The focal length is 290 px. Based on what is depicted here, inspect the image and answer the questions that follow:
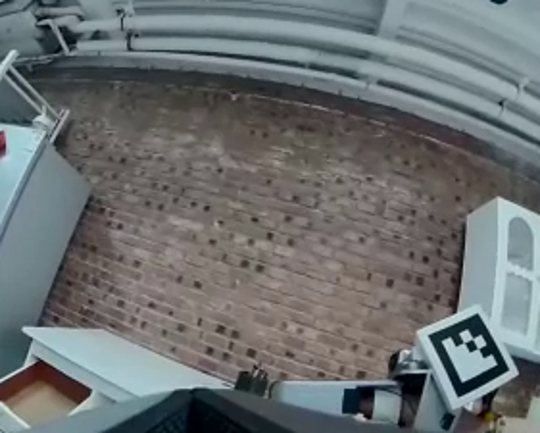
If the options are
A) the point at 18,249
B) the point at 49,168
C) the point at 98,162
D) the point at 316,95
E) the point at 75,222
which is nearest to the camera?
the point at 18,249

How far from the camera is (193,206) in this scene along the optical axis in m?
1.56

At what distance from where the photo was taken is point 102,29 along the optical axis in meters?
1.56

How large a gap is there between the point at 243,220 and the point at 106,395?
3.495 ft

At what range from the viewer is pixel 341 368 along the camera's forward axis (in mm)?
1323

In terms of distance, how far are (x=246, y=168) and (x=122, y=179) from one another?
760 millimetres

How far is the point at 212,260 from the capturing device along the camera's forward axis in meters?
1.46

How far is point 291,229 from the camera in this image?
155.0 centimetres

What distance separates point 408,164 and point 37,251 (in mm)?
2099

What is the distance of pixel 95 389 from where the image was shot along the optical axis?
71.9 cm

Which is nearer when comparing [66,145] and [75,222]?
[75,222]

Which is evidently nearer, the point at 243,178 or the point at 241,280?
the point at 241,280

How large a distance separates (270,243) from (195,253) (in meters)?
0.39

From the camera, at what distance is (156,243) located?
1.48 metres

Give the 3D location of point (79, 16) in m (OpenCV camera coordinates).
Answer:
(-1.271, -1.536, 1.615)

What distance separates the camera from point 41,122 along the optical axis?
1094 millimetres

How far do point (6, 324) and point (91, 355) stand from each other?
61.3 centimetres

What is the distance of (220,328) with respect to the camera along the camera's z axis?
4.419 feet

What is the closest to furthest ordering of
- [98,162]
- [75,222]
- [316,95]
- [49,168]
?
[49,168] → [75,222] → [98,162] → [316,95]

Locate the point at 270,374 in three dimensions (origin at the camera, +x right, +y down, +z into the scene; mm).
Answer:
(30, 746, 1289)

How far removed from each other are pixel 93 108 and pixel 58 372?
5.923 ft

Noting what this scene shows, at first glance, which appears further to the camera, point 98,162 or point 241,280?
point 98,162

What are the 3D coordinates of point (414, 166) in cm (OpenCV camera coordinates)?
(85.8, -29.8, 174.0)
